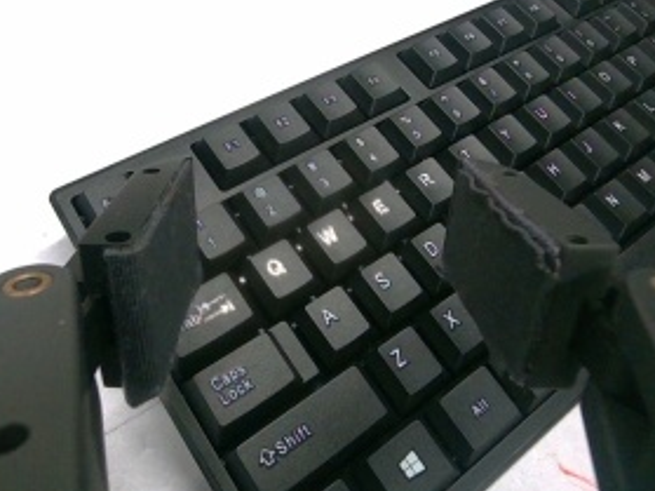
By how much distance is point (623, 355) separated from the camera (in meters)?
0.07

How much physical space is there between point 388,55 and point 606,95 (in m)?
0.08

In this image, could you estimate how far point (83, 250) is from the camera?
0.245ft

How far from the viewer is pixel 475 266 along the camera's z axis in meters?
0.10

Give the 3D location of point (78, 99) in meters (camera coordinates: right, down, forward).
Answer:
(-0.086, -0.050, 0.170)

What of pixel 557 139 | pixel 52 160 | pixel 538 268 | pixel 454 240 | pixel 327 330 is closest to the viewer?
pixel 538 268

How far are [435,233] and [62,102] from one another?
0.432ft

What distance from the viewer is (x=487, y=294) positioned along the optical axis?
0.314 ft

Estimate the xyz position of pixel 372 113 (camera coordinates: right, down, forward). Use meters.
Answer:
(0.015, -0.044, 0.172)

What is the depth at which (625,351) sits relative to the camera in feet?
0.23

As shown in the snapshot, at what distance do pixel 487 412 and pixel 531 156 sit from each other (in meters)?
0.09

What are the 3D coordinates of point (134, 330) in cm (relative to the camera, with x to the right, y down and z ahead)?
(-3.0, 1.3, 7.7)

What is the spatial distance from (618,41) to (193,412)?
21.1 centimetres

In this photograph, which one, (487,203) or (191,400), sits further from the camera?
(191,400)

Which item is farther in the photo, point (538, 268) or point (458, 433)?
point (458, 433)

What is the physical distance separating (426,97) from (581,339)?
12.1 cm

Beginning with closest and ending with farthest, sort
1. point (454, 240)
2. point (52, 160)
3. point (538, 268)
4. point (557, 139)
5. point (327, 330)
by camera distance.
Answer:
point (538, 268), point (454, 240), point (327, 330), point (52, 160), point (557, 139)

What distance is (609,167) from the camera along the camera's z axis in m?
0.18

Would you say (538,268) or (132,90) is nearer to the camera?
(538,268)

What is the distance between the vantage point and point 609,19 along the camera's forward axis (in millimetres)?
213

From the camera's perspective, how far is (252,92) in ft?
0.61

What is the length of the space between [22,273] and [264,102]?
10.7 cm

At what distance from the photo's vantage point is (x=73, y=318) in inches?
2.61
